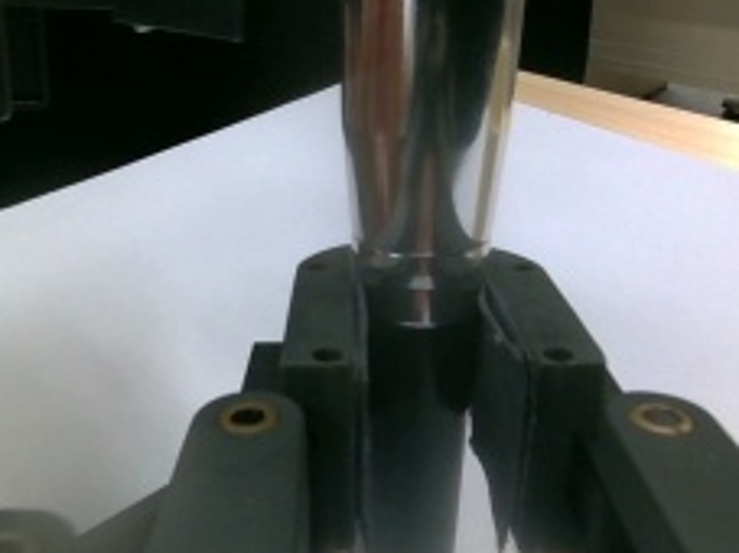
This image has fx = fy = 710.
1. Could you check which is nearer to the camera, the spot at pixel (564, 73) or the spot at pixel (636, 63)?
The closer one is the spot at pixel (564, 73).
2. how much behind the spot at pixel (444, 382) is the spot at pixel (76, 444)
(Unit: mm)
Roughly 197 mm farther from the camera.
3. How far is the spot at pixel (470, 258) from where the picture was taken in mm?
The spot at pixel (470, 258) sits about 79 mm away.
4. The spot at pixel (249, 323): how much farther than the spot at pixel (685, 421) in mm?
Roughly 264 mm.
